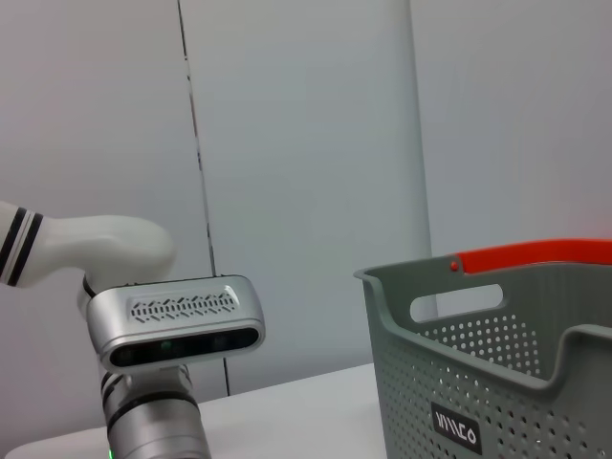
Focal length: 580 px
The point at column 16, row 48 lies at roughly 76.7 cm from the camera.
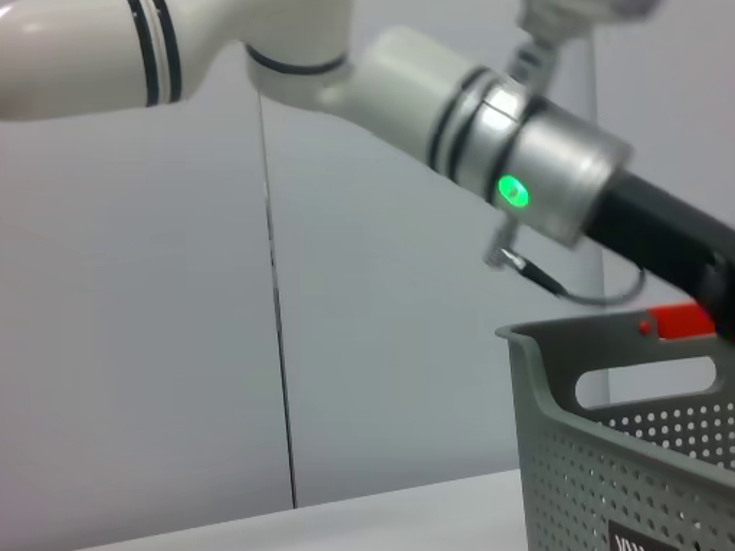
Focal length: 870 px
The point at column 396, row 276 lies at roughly 90.9 cm from the camera.
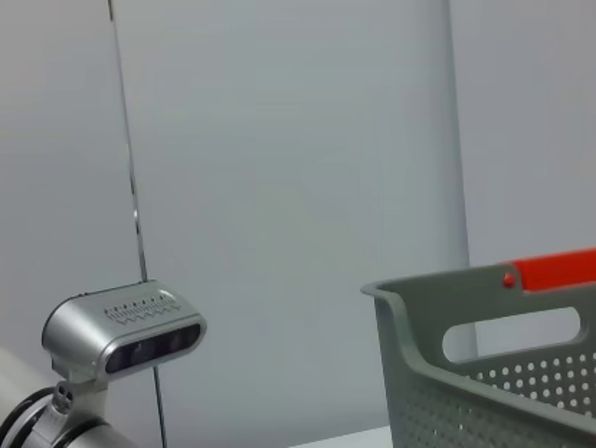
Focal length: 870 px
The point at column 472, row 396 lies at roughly 42.4 cm from the camera.
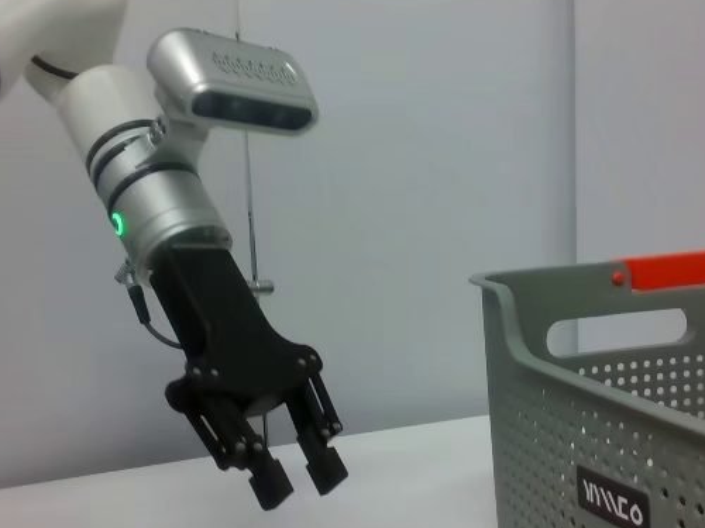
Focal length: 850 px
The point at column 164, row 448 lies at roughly 88.0 cm from the camera.
